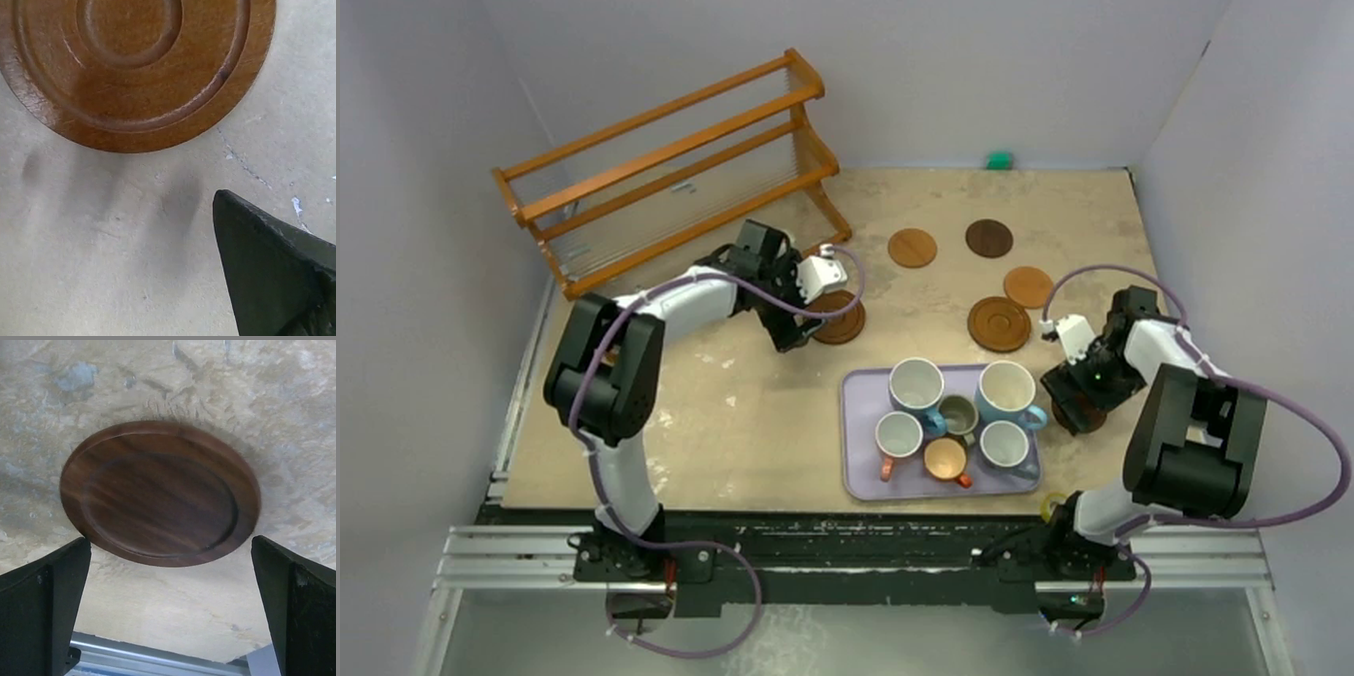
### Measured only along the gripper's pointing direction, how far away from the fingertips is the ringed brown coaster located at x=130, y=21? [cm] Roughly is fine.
5 centimetres

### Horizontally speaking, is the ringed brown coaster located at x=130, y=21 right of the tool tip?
Yep

